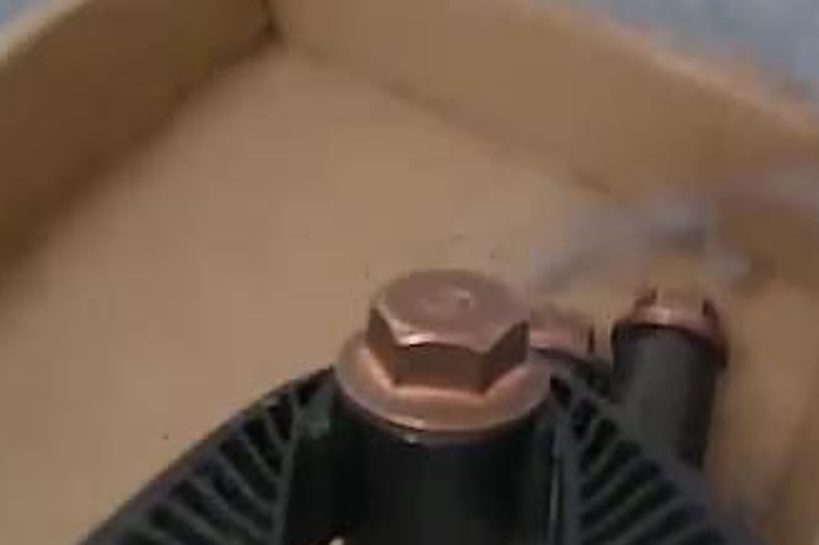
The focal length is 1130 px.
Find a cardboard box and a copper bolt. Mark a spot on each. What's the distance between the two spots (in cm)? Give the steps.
Cardboard box: pixel (134, 219), depth ≈ 22.0 cm
Copper bolt: pixel (435, 360), depth ≈ 11.3 cm
Offset in the image plane ≈ 6.7 cm
Depth offset = 22.0 − 11.3 = 10.7 cm
Distance = √(offset in the image plane² + depth offset²) = √(6.7² + 10.7²) = 12.6 cm
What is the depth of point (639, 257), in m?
0.220
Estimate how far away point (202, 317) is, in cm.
20.8
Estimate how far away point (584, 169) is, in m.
0.230
